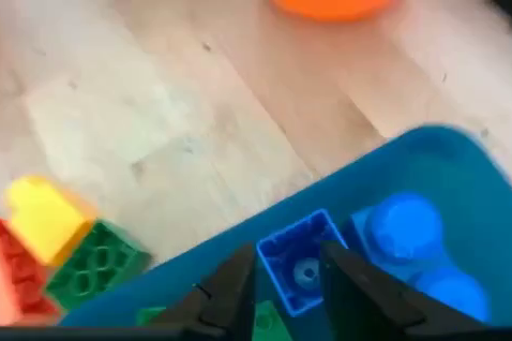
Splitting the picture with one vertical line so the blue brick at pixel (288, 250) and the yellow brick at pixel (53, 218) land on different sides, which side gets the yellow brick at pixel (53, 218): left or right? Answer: left
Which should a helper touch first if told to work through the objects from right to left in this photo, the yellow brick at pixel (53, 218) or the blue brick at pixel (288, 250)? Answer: the blue brick
